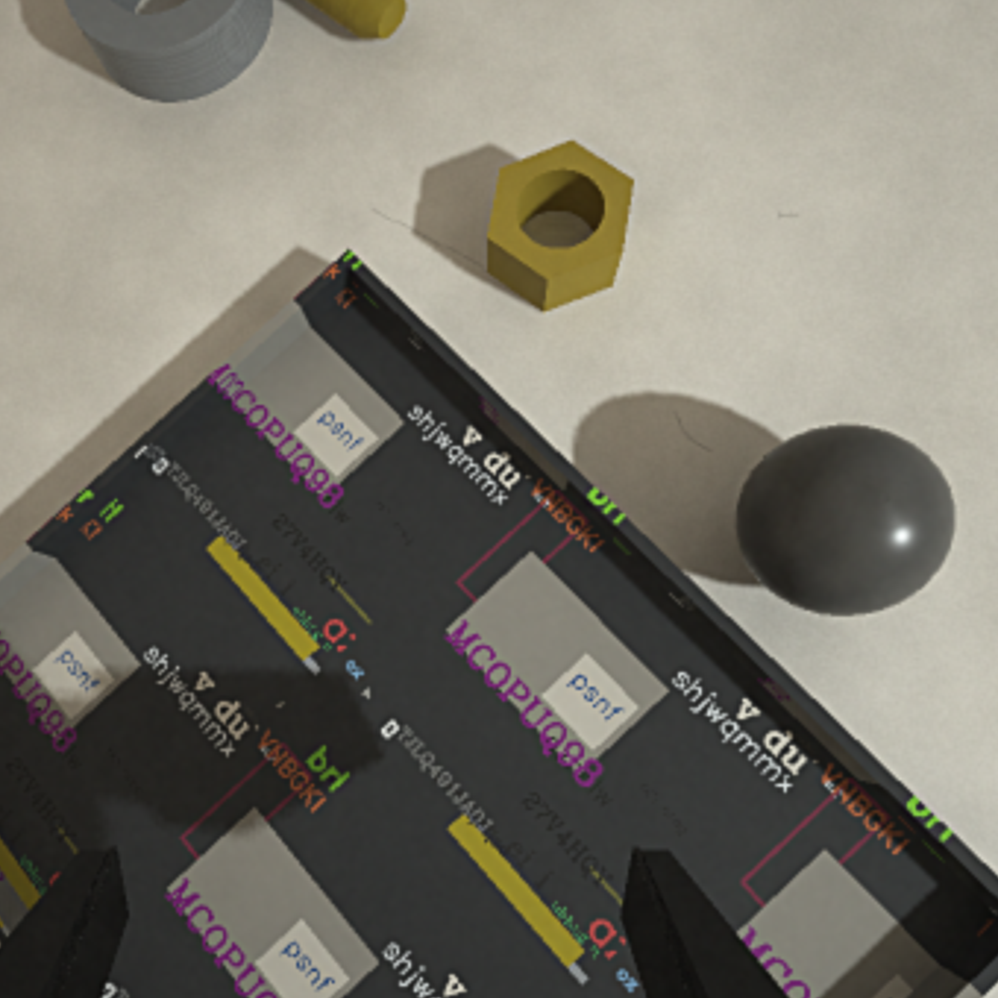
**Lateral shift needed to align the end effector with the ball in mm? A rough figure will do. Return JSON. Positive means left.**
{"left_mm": -88}

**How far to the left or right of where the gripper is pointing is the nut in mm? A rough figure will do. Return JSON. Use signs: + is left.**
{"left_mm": -46}

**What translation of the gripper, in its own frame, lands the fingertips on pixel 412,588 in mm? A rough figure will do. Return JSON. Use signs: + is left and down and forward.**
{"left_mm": -9, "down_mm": -15, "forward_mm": 75}

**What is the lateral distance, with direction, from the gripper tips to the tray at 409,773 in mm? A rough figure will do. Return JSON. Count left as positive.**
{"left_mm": -8}

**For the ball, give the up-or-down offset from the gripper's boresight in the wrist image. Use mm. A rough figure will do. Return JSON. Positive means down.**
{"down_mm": -47}

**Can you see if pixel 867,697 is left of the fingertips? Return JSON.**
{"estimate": false}

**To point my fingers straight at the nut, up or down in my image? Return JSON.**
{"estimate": "up"}

